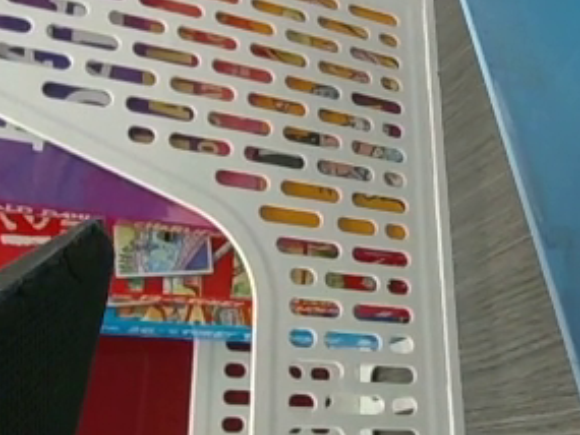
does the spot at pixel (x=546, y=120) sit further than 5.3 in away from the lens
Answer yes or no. yes
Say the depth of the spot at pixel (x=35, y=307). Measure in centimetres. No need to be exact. 12
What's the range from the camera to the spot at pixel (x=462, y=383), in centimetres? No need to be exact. 33
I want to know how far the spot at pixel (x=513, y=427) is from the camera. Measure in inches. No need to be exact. 12
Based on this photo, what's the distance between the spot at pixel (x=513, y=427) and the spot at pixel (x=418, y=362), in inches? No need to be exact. 2
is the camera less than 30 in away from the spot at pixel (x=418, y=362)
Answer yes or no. yes
